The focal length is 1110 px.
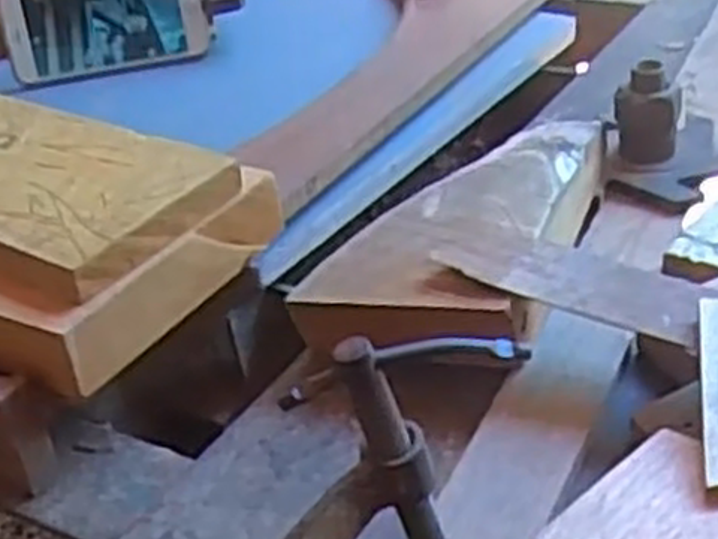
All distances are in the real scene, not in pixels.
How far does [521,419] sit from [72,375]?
0.649 feet

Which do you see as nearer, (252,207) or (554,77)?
(252,207)

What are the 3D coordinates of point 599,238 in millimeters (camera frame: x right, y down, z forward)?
(131, -17, 603)

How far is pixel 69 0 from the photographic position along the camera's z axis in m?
0.88

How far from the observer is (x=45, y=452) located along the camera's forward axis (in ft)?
1.70

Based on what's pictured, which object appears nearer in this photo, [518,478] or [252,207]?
[518,478]

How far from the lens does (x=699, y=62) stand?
757 millimetres

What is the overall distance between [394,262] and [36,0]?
1.583ft

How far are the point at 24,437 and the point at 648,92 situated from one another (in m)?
0.38

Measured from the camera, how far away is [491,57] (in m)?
0.81

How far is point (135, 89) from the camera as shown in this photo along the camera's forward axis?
909 millimetres

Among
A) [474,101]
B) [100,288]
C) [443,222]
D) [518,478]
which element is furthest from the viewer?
[474,101]

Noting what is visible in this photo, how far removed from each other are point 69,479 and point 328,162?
0.842ft

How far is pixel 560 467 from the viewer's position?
45.9cm

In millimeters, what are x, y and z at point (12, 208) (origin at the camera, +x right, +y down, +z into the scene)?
(-167, -29, 543)

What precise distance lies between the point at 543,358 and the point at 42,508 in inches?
9.47

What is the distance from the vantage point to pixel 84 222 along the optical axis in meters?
0.53

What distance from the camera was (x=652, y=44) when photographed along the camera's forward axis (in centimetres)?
82.0

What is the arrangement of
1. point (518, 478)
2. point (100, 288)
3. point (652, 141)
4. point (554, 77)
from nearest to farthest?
point (518, 478) < point (100, 288) < point (652, 141) < point (554, 77)

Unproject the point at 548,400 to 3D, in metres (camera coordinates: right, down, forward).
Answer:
(0.084, 0.058, 0.495)

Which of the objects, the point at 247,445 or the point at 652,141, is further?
the point at 652,141

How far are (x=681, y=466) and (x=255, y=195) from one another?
10.42 inches

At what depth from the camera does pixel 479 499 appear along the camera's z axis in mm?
453
